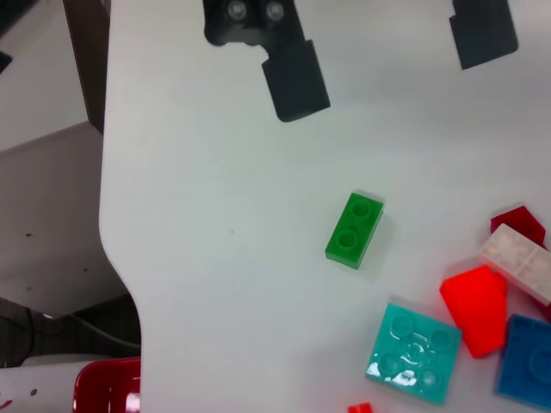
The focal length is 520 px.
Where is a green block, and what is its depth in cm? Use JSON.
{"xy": [352, 230], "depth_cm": 23.3}
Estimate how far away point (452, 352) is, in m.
0.209
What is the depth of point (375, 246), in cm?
23.8
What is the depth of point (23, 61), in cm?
58.1
